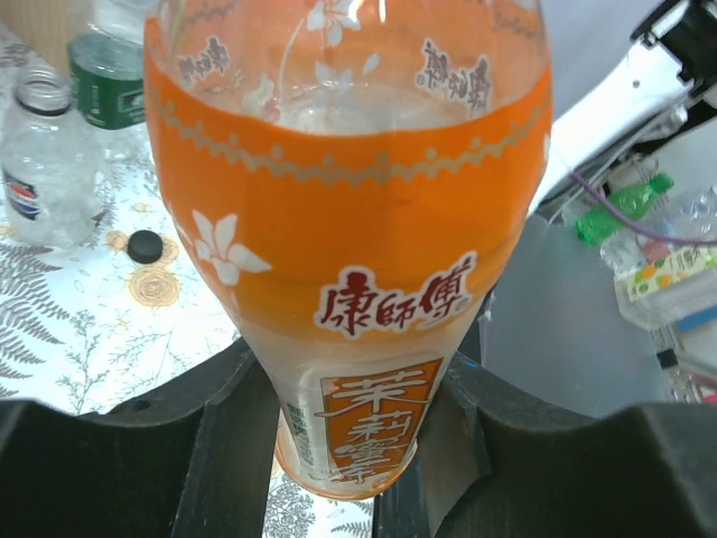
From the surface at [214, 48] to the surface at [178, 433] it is 0.048 m.
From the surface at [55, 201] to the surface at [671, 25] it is 0.533 m.
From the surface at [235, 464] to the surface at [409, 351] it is 0.045 m.
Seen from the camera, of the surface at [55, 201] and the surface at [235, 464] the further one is the surface at [55, 201].
